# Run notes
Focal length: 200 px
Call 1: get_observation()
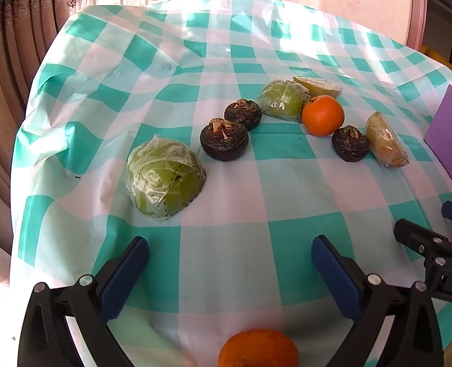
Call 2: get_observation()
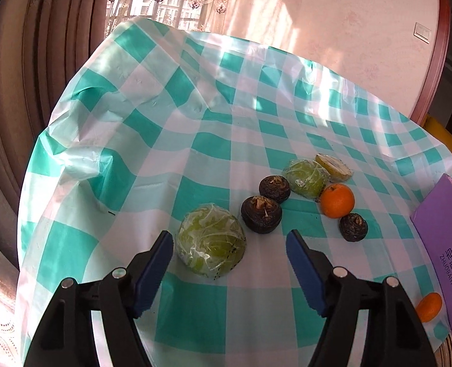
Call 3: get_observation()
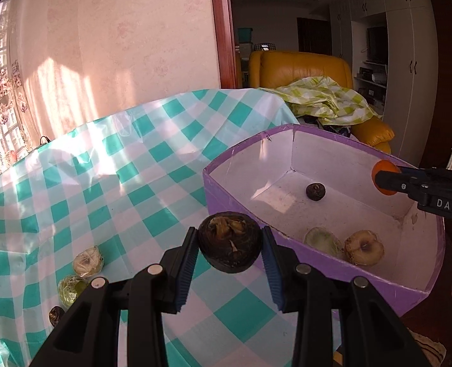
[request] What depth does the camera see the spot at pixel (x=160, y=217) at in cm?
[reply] roughly 35.5 cm
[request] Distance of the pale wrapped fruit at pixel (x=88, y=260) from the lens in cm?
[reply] roughly 23.7 cm
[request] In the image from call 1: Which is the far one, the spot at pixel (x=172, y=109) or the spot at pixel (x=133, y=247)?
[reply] the spot at pixel (x=172, y=109)
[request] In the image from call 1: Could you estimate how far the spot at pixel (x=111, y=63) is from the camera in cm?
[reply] roughly 21.4 cm
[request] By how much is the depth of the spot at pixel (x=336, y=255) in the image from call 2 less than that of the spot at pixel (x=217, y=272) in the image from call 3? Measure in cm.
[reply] 7.9 cm
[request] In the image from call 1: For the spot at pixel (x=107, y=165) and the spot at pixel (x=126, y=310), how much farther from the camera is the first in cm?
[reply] roughly 6.0 cm
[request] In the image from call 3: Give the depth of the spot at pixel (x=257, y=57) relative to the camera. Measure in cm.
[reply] roughly 127.6 cm
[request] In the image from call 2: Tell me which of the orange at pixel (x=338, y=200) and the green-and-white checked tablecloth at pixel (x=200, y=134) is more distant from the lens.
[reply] the green-and-white checked tablecloth
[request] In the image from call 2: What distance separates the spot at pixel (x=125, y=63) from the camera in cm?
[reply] roughly 20.3 cm
